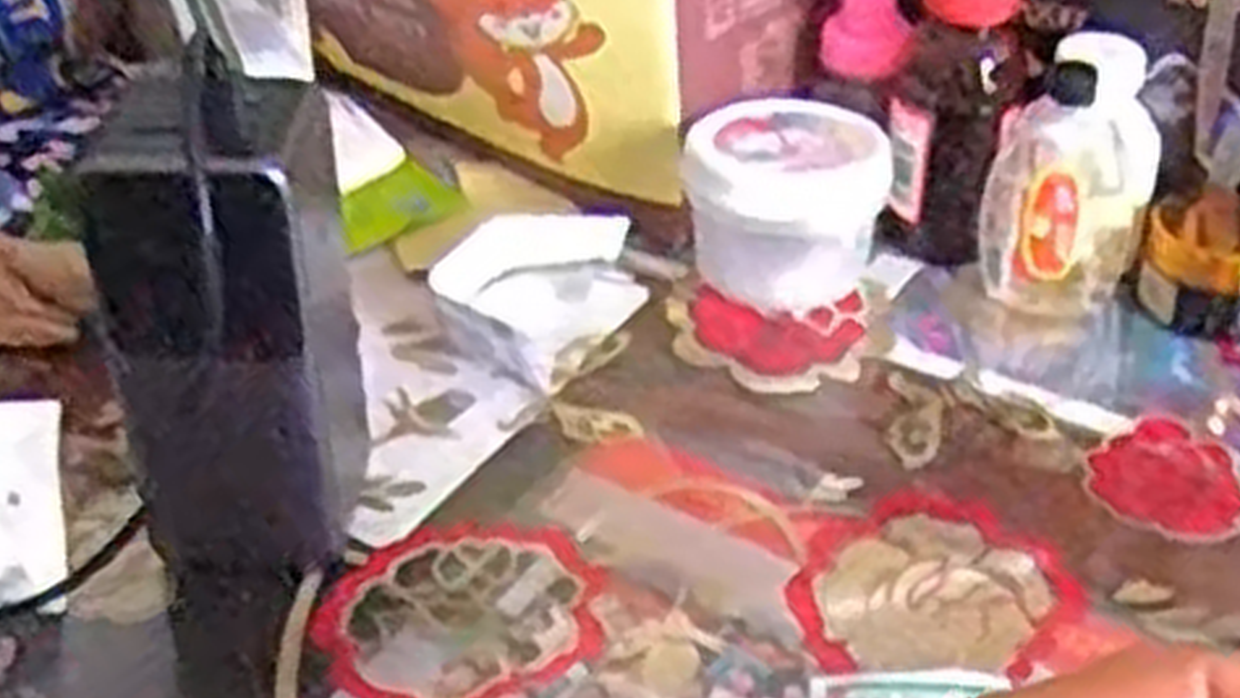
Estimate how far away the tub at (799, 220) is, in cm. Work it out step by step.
Endpoints: (786, 97), (786, 314)
Physical size ~ 7.5 cm
Apparent size = 314 - 97 = 217 px
Focal length ~ 1710 px
Distance = focal length * physical size / apparent size = 1710 * 7.5 / 217 = 59.1 cm
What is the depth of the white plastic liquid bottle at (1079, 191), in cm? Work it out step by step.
Endpoints: (1114, 33), (1031, 315)
Physical size ~ 9.8 cm
Apparent size = sqrt((1114 - 1031)**2 + (315 - 33)**2) = 294 px
Distance = focal length * physical size / apparent size = 1710 * 9.8 / 294 = 57.0 cm
